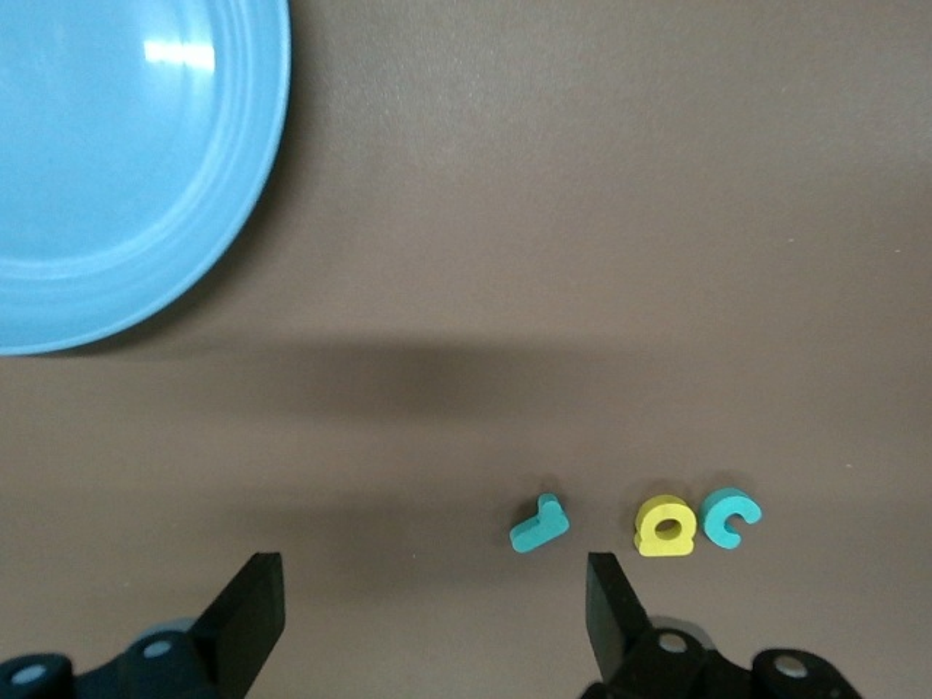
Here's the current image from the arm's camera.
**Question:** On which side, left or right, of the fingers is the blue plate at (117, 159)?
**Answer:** left

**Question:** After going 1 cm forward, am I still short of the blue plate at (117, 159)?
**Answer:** yes

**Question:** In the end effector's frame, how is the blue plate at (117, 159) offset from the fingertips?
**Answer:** left: 10.8 cm, up: 12.6 cm, forward: 3.4 cm

